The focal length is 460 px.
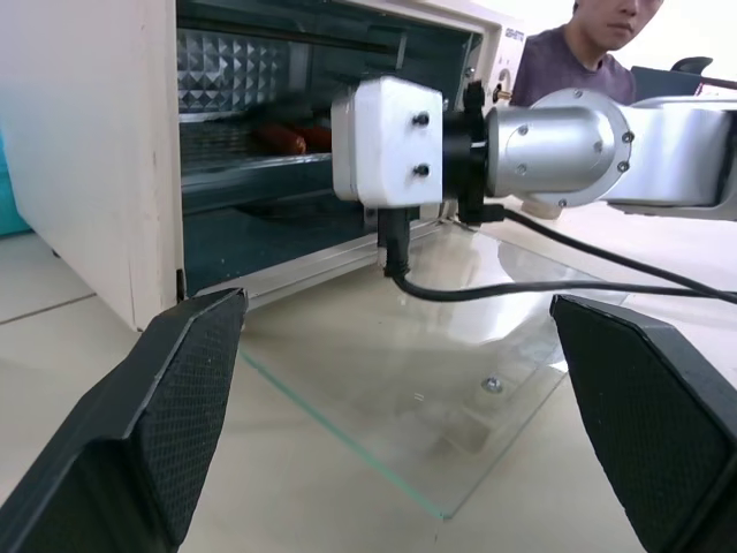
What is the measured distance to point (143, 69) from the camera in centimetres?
16.1

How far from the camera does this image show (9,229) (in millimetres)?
317

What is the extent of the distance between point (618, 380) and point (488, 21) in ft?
1.00

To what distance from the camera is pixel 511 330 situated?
1.036ft

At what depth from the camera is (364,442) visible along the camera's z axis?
218mm

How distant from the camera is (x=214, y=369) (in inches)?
3.19

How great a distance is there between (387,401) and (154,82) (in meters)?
0.18

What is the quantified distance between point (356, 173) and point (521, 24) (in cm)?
24.5

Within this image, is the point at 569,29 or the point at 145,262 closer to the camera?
the point at 145,262

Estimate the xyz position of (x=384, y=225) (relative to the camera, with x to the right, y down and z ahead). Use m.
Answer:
(0.007, -0.026, 0.223)

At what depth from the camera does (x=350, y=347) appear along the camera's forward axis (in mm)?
278

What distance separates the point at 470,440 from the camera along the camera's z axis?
22.8cm

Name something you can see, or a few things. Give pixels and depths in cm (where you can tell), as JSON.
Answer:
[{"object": "person", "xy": [587, 46], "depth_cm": 94.6}, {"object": "red sausage", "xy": [281, 138]}]

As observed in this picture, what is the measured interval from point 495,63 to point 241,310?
319 millimetres

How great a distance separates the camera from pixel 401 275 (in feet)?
0.80

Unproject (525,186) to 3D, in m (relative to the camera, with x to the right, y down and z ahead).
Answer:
(0.079, -0.047, 0.229)

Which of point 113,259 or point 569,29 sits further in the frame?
point 569,29

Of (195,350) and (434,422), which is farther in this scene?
(434,422)
